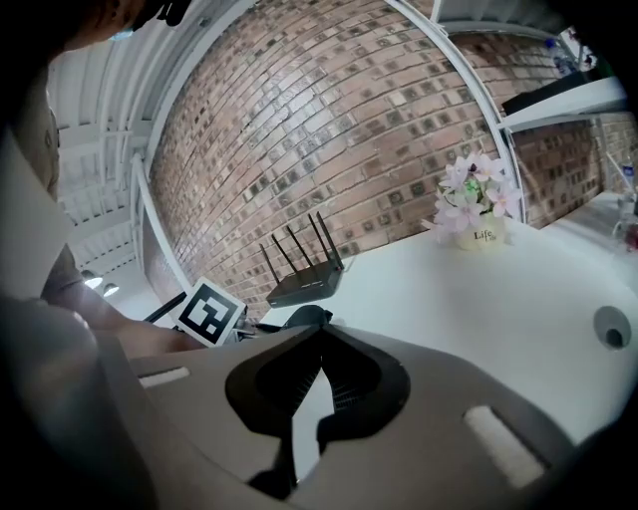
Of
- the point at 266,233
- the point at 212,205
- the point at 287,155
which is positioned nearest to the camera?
the point at 287,155

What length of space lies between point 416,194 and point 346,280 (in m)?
0.362

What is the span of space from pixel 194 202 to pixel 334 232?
3.231 ft

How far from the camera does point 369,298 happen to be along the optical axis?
317mm

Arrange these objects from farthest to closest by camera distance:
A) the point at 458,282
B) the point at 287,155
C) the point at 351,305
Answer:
the point at 287,155, the point at 351,305, the point at 458,282

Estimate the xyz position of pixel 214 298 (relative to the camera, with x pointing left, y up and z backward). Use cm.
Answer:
(11.9, -5.3, -14.5)

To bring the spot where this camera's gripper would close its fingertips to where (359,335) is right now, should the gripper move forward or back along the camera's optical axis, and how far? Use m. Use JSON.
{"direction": "back", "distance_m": 0.020}

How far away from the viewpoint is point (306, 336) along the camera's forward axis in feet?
0.294

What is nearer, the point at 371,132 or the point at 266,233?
the point at 371,132

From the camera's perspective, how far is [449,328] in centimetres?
16.1

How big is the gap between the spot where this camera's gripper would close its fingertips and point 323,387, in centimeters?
16.3

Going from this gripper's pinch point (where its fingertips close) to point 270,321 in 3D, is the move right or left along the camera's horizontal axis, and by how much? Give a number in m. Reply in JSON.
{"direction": "left", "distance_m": 0.147}

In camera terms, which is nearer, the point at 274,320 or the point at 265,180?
the point at 274,320

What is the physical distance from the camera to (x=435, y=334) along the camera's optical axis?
167 mm

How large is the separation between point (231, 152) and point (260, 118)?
22.5 cm

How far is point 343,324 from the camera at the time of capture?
28.3 cm

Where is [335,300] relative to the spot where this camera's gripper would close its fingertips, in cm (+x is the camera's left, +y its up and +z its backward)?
(-4.4, -7.3, -26.8)

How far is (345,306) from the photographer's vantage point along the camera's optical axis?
333 mm

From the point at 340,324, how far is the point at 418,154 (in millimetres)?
534

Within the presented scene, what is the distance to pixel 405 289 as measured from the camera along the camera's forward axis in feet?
0.926

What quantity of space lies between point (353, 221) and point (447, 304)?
40.7 centimetres

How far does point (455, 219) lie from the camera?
0.219m

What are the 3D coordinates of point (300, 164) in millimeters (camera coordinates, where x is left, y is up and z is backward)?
(77, 328, -521)

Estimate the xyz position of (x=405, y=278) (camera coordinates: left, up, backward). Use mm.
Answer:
(-190, -61, -312)

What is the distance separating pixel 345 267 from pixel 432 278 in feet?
0.977

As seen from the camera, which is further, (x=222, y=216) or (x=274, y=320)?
(x=222, y=216)

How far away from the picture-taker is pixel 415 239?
447mm
